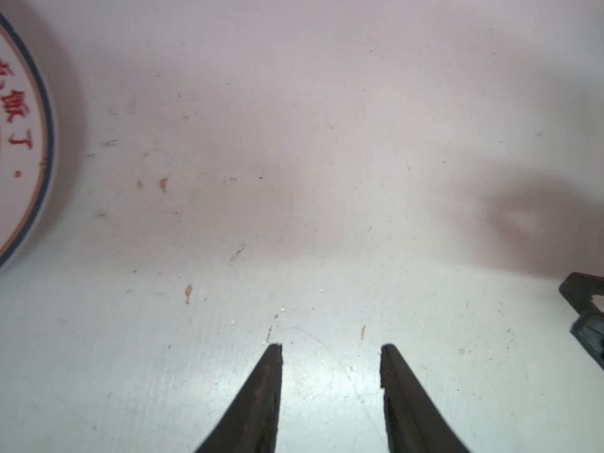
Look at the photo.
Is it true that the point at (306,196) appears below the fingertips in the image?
no
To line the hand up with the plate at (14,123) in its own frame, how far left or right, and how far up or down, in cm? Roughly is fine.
16 left, then 6 up
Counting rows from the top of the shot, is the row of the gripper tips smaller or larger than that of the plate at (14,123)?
larger
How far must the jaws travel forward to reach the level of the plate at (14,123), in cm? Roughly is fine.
8
